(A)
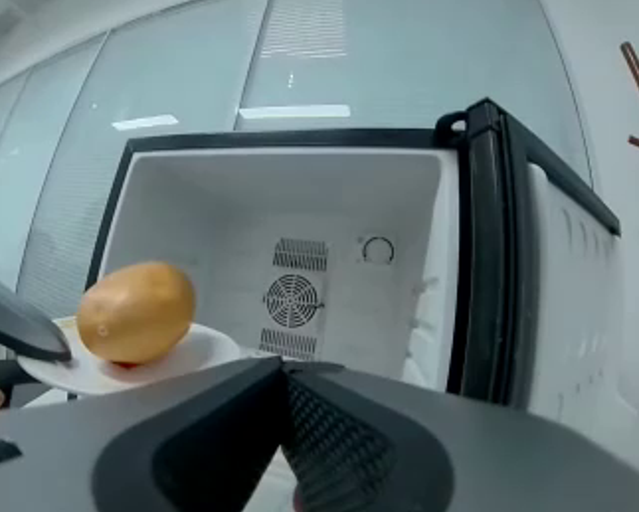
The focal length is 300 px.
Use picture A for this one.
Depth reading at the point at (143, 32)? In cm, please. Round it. 111
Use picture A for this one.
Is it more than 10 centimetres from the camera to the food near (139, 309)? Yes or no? Yes.
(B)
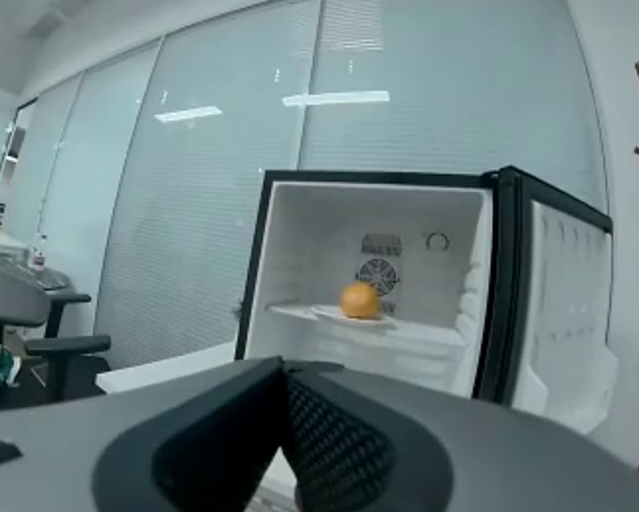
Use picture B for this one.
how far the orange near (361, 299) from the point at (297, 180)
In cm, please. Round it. 23
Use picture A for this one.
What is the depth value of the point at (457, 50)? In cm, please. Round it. 77
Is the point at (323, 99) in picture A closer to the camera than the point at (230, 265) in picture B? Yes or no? Yes.
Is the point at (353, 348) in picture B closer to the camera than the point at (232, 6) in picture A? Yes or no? Yes.
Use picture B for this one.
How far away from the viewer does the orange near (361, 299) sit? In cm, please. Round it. 51
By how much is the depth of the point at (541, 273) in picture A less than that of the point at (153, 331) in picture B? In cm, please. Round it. 104
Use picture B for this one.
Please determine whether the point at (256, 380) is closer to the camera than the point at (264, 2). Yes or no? Yes.
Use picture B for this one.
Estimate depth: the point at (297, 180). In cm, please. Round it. 51
